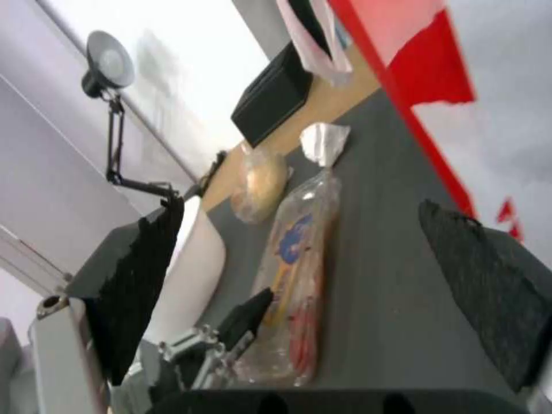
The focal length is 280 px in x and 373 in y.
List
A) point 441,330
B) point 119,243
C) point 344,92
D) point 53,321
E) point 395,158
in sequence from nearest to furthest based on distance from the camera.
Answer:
point 53,321 → point 119,243 → point 441,330 → point 395,158 → point 344,92

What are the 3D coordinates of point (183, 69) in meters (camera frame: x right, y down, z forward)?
(-0.303, -0.335, 0.904)

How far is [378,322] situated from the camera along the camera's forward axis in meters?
0.246

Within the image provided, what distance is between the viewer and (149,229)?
0.093 meters

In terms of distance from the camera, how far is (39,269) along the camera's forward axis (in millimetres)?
971

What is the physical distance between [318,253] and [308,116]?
0.384 meters

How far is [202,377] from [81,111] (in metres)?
1.194

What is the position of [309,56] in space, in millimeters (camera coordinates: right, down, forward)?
(25, -86, 212)

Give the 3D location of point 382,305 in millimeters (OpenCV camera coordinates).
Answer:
(96, 68, 251)

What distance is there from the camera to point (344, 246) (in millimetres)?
324

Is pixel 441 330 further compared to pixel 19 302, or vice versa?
pixel 19 302

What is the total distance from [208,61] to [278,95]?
0.291 meters

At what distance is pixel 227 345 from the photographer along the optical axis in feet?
0.857

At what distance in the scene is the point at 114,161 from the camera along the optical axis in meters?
0.954

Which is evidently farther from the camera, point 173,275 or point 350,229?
point 173,275

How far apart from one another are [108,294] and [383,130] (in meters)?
0.385

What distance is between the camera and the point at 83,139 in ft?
3.938

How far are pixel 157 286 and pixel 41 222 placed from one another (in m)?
1.249

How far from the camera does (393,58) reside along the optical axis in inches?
5.44

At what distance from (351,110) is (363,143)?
0.332 feet

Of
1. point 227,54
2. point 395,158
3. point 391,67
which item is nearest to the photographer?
point 391,67

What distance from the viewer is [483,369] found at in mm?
178

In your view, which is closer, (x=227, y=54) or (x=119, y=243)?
(x=119, y=243)
